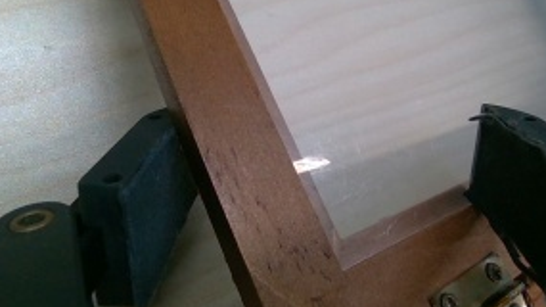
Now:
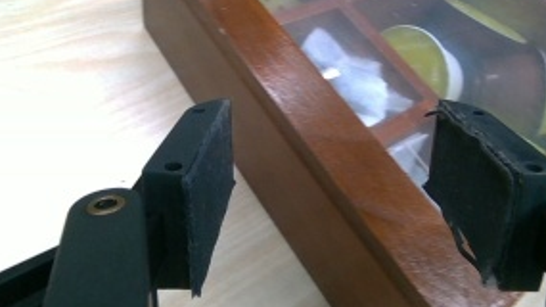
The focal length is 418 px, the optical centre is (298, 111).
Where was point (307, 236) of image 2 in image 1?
out of view
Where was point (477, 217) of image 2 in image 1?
on the gripper
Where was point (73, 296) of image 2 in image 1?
on the gripper
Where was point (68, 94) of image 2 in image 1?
out of view
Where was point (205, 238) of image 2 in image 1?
on the gripper
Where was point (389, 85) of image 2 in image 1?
out of view
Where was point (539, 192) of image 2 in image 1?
on the gripper
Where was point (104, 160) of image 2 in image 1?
out of view
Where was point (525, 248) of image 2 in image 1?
on the gripper
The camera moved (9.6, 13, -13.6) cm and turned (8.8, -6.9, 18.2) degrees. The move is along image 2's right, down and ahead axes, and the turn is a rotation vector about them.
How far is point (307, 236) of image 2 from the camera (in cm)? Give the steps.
Same point in image 1: out of view, so can't triangulate
Estimated depth ~ 15.6 cm
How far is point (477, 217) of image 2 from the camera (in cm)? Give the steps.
Same point in image 1: it moves with the camera, so can't triangulate
Estimated depth ~ 8.2 cm
